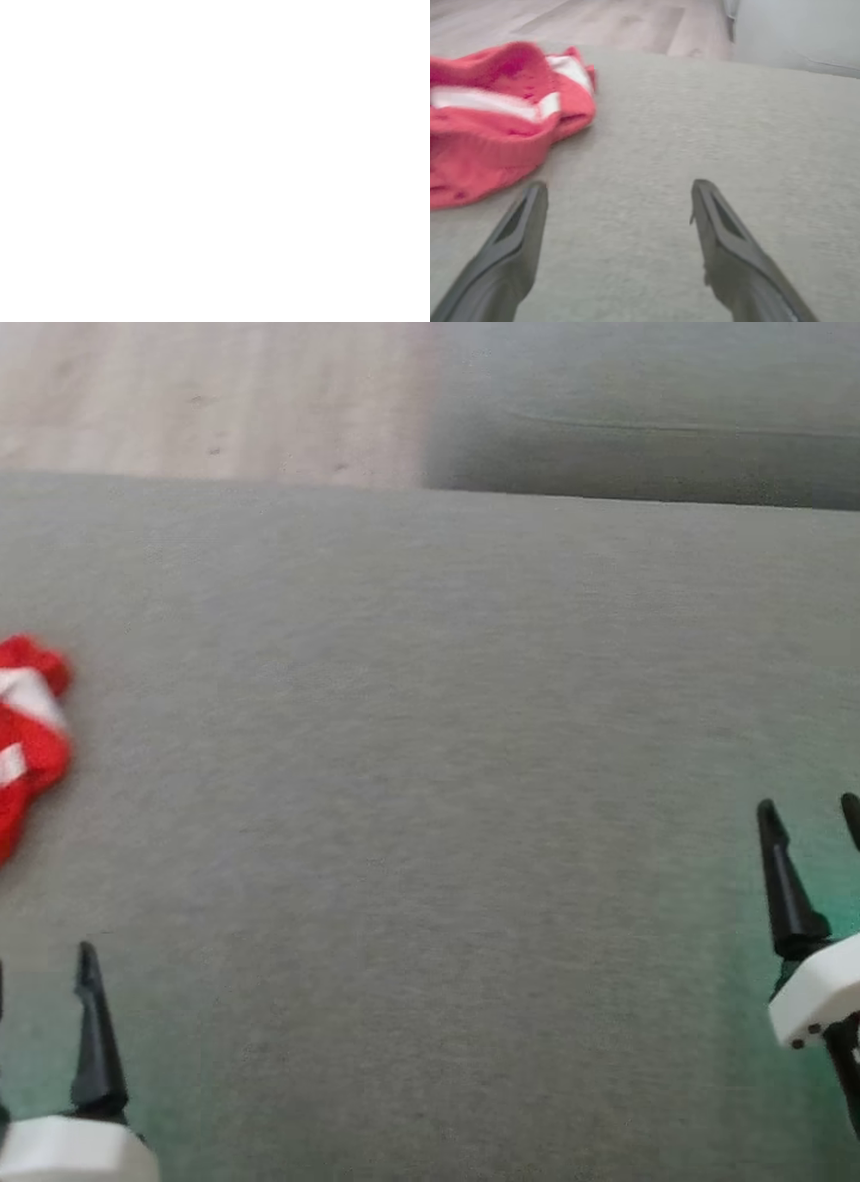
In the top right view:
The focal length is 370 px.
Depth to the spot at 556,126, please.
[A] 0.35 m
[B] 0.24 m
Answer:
B
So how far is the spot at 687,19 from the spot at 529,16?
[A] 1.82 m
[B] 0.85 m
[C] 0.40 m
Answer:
B
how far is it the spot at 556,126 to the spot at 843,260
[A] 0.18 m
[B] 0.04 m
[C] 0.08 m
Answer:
A
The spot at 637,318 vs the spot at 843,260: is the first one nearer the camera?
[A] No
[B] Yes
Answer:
B
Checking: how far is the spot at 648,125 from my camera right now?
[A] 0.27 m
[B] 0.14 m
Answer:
A
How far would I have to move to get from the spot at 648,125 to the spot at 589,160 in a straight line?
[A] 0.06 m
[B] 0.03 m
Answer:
A
